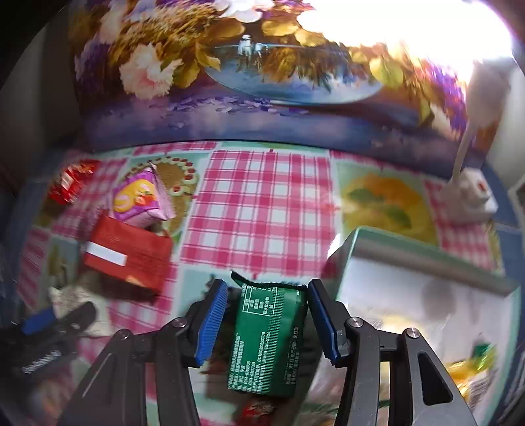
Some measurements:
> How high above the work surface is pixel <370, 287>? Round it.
About 0 centimetres.
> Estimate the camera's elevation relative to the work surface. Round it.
About 15 centimetres.
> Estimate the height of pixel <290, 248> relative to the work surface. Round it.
About 0 centimetres.
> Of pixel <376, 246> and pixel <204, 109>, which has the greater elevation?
Pixel <204, 109>.
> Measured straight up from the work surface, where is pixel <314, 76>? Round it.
About 8 centimetres.
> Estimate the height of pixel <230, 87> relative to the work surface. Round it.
About 6 centimetres.
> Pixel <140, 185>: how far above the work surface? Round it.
About 3 centimetres.
